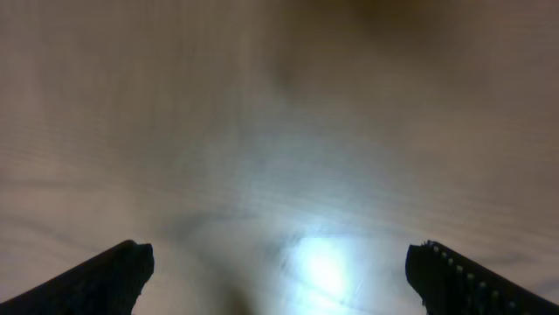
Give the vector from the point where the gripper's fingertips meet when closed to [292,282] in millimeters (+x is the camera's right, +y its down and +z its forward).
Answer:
(10, 79, 162)

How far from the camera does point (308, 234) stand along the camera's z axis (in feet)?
0.803

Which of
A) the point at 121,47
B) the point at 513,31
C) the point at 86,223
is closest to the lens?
the point at 513,31

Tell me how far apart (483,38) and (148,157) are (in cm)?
27.6

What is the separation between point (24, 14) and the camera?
23.8cm

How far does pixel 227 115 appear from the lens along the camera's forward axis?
0.232 metres

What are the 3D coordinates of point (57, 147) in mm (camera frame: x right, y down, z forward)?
(-209, -10, 261)

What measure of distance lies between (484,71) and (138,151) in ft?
0.923

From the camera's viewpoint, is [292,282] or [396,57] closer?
[396,57]

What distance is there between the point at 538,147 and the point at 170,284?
0.332 meters

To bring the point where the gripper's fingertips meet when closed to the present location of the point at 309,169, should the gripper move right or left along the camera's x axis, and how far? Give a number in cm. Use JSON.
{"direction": "right", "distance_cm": 2.4}

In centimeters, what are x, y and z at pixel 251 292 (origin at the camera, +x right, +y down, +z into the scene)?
(-2.9, 12.6, 26.6)

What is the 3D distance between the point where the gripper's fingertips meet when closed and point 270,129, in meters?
0.146

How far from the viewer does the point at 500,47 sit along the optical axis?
195 mm

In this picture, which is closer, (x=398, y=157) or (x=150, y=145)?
(x=398, y=157)

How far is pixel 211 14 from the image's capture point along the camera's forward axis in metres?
0.217

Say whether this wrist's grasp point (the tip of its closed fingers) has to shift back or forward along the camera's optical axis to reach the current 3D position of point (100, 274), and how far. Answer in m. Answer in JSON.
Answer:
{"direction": "back", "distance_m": 0.019}

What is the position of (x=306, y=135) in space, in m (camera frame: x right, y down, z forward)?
(0.019, -0.018, 0.227)

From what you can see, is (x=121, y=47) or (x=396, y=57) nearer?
(x=396, y=57)

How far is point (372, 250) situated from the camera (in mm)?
240

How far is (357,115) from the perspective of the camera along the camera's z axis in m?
0.218

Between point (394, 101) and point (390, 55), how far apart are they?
0.110ft

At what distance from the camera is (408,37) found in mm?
201

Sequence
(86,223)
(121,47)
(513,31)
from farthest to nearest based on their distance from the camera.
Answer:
(86,223) → (121,47) → (513,31)

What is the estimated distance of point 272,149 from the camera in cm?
23.3

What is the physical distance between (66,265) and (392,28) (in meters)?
0.374

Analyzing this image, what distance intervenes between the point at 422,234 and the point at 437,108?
10.2 centimetres
